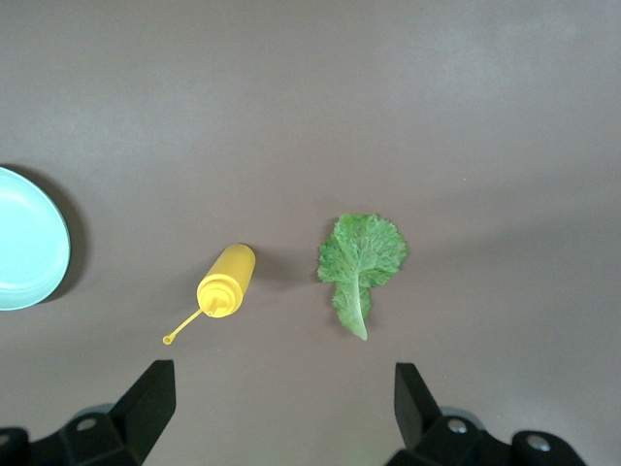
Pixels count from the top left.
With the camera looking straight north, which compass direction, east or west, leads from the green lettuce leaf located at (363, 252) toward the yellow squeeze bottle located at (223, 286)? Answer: west
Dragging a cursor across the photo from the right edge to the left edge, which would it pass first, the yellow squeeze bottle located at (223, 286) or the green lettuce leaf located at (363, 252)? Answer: the green lettuce leaf
